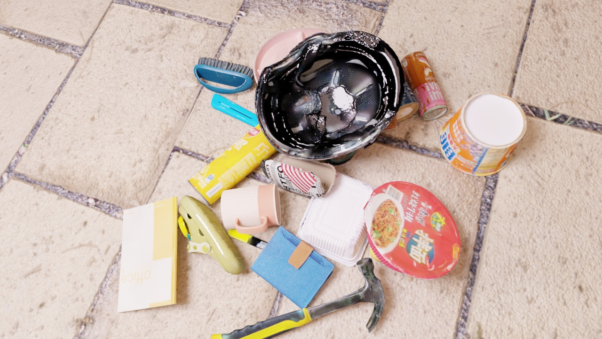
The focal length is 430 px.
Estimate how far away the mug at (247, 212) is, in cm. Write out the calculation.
Opposite edges: (220, 209), (280, 209)
Actual size parallel to the image plane ≈ 11.7 cm
Size in the image = 280 - 220 = 60 px
Distance = focal length * actual size / size in the image = 430 * 11.7 / 60 = 83.8 cm
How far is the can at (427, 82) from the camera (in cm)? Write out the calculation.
Opposite edges: (411, 52), (437, 118)
Actual size parallel to the image plane ≈ 15.3 cm
Size in the image = sqrt((437 - 411)^2 + (118 - 52)^2) = 71 px
Distance = focal length * actual size / size in the image = 430 * 15.3 / 71 = 92.7 cm
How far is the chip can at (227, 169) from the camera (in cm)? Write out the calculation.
Opposite edges: (198, 192), (266, 137)
Actual size parallel to the image plane ≈ 18.0 cm
Size in the image = sqrt((266 - 198)^2 + (192 - 137)^2) = 87 px
Distance = focal length * actual size / size in the image = 430 * 18.0 / 87 = 89.0 cm
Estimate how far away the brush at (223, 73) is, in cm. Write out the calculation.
Opposite edges: (193, 70), (253, 83)
Actual size parallel to the image plane ≈ 13.9 cm
Size in the image = sqrt((253 - 193)^2 + (83 - 70)^2) = 61 px
Distance = focal length * actual size / size in the image = 430 * 13.9 / 61 = 98.0 cm
